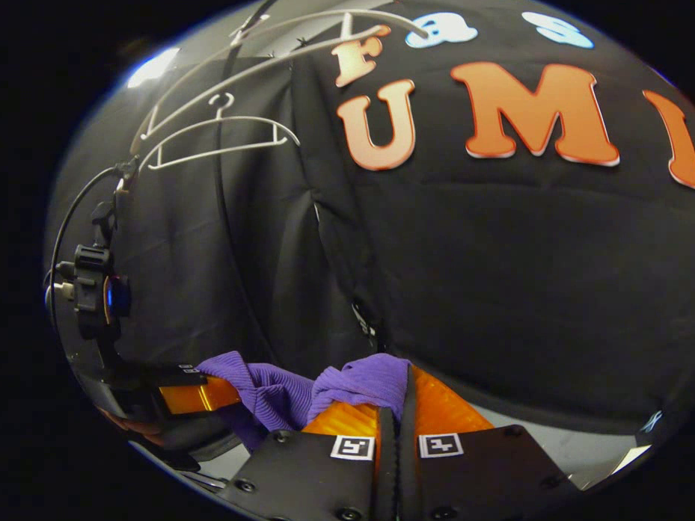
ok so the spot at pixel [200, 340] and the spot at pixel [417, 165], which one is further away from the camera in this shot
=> The spot at pixel [200, 340]
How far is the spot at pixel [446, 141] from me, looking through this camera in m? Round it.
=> 0.51 m
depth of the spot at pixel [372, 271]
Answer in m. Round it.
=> 1.04 m
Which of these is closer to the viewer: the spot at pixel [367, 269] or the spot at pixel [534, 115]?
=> The spot at pixel [534, 115]
